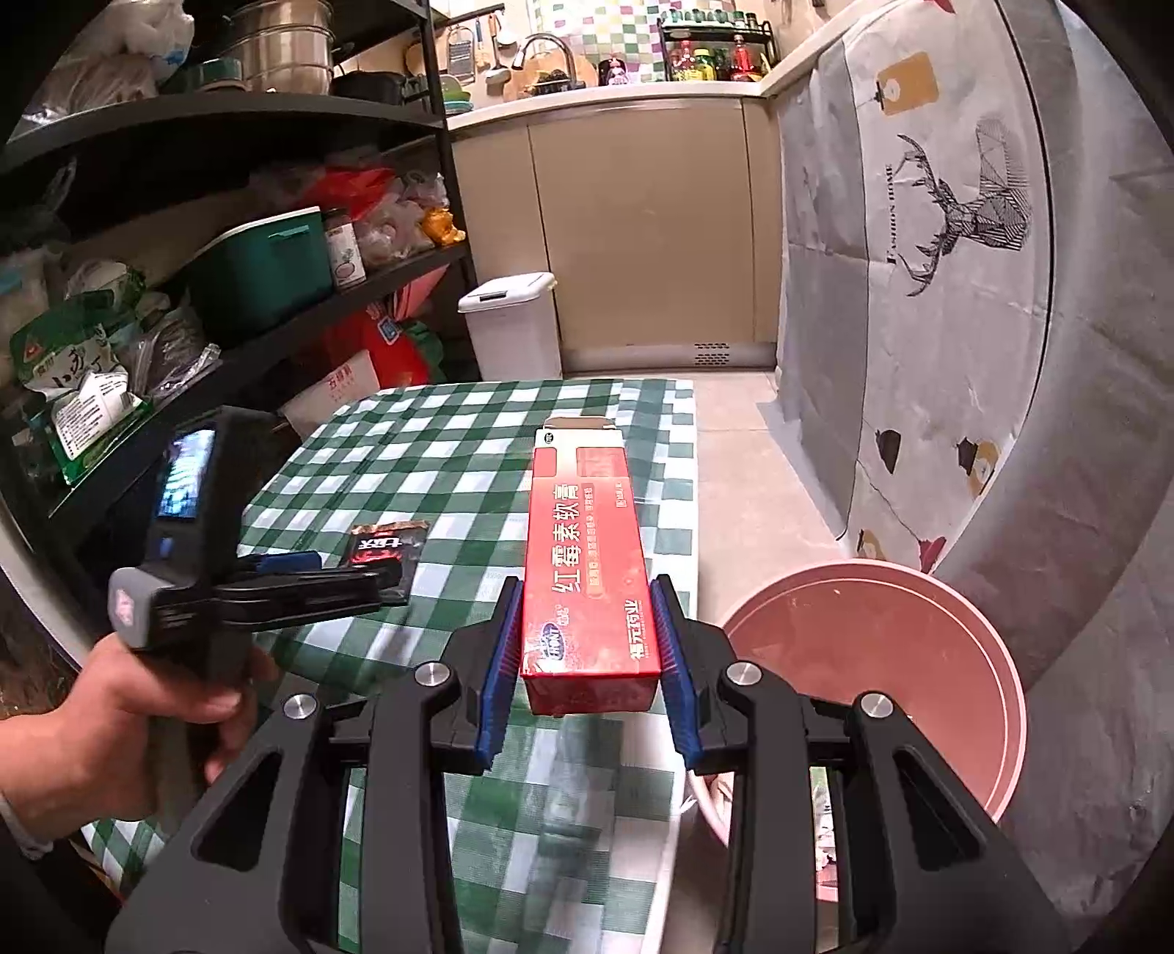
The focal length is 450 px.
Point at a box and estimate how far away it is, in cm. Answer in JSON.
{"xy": [588, 641], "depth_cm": 10.5}
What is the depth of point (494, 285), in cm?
102.1
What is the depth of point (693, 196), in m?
0.956
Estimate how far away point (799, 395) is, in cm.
89.8
